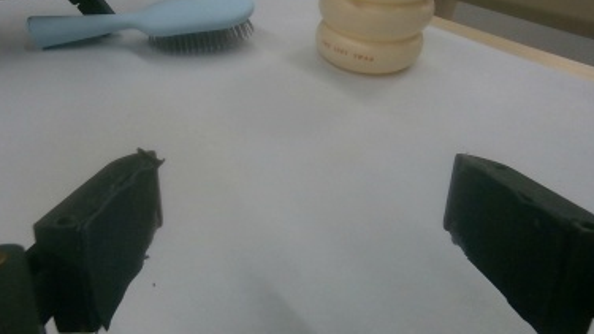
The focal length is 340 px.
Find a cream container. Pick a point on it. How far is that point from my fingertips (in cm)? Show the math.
Where the fingertips would meet: at (297, 170), depth ≈ 11.2 cm
Cream container: at (376, 2), depth ≈ 27.8 cm
Ahead = object depth − fingertip depth = 27.8 − 11.2 = 16.6 cm
Right of the fingertips ≈ 7.7 cm
Down from the fingertips ≈ -12.4 cm
Straight-line distance = √(ahead² + right² + down²) = √(16.6² + 7.7² + (-12.4)²) = 22.1 cm
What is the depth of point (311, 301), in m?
0.16
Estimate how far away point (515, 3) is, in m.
1.43
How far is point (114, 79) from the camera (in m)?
0.30
